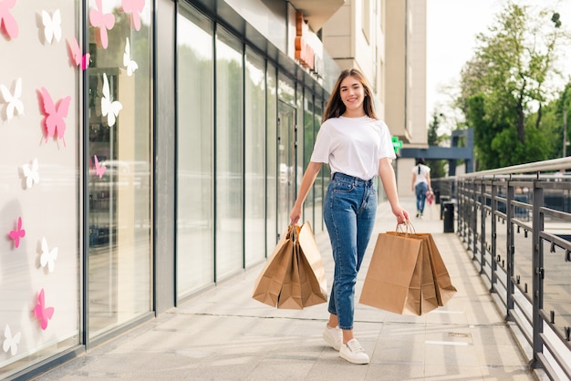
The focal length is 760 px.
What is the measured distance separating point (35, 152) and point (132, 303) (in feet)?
6.63

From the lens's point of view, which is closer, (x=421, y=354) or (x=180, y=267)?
(x=421, y=354)

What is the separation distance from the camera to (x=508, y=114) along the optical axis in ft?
168

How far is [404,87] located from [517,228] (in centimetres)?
3314

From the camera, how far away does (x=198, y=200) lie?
7.82m

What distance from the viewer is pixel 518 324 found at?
5684mm

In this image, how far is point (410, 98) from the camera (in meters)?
49.8

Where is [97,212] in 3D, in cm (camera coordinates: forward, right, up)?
(538, -133, -16)

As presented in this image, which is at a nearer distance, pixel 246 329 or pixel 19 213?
pixel 19 213

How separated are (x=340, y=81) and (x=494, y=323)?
2648 mm

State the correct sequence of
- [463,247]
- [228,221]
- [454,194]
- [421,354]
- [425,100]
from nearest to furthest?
[421,354] < [228,221] < [463,247] < [454,194] < [425,100]

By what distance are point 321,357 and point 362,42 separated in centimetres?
1646

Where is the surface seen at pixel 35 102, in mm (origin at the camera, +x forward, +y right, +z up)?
(4520, -1490, 524)

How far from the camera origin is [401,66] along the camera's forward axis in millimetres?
38469

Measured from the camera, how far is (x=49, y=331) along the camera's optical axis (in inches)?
187

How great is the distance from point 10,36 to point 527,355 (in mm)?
3840

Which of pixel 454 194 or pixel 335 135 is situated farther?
pixel 454 194

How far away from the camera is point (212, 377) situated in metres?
4.67

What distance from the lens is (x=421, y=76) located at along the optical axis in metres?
59.2

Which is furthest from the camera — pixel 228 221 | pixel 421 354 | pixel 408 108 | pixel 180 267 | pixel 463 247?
pixel 408 108

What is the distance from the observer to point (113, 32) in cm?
568

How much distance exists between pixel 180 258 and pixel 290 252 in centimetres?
235

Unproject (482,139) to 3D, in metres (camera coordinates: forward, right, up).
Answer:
(56.94, 14.73, 3.86)
